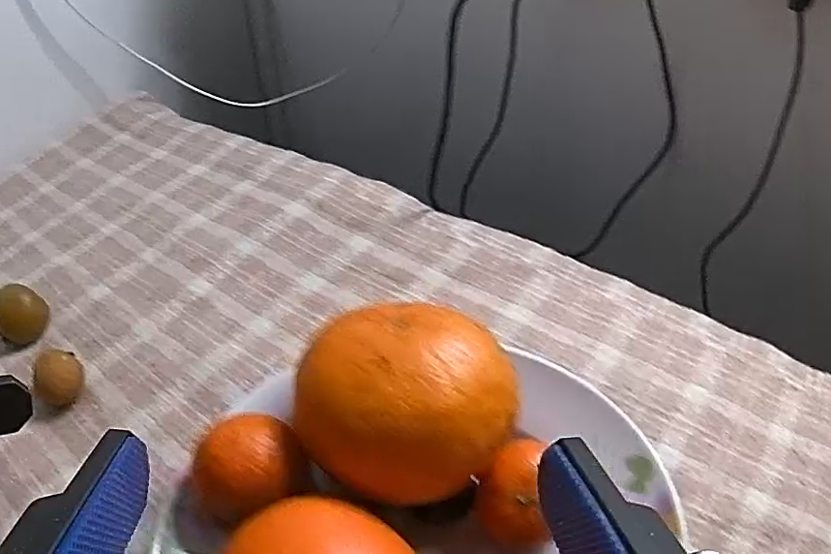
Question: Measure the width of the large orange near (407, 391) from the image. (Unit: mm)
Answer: Roughly 68 mm

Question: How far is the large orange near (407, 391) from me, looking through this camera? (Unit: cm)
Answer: Roughly 16.2 cm

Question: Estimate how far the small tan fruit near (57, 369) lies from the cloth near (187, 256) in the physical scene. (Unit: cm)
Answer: Roughly 10.7 cm

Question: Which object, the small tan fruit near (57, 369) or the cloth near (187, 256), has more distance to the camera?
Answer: The cloth

